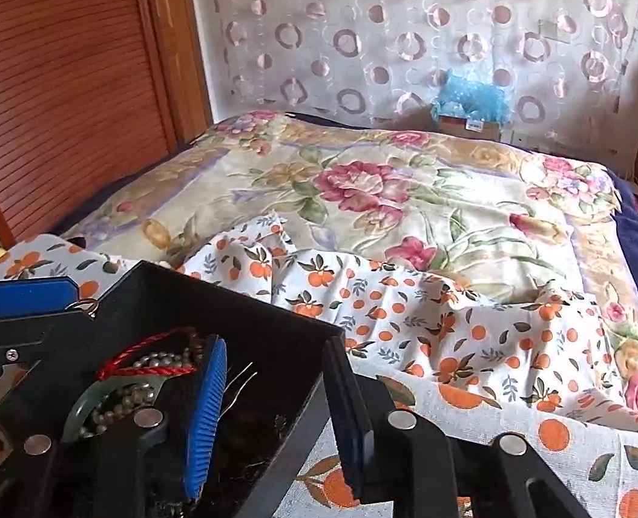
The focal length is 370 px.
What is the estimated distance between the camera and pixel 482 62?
4.970 ft

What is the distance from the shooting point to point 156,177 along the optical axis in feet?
3.119

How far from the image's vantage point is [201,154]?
1.085 metres

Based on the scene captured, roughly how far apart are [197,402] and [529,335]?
50.3 centimetres

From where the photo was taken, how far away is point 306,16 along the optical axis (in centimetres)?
163.5

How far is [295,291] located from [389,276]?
0.168 m

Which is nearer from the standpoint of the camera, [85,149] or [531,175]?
[85,149]

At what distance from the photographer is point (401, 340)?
55.3 centimetres

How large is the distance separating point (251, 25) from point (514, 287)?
1884 mm

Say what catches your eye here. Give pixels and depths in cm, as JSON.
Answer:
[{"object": "wooden wardrobe", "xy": [4, 60], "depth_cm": 54.8}]

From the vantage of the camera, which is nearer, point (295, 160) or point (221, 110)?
point (295, 160)

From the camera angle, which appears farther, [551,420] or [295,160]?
[295,160]

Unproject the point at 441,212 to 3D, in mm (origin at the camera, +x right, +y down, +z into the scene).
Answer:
(292, -109, 849)

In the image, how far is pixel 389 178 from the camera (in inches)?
38.99

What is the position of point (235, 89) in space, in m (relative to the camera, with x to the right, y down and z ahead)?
(-0.477, -1.014, 2.029)

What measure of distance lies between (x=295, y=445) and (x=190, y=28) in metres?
2.298

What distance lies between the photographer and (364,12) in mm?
1533

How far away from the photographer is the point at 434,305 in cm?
58.9
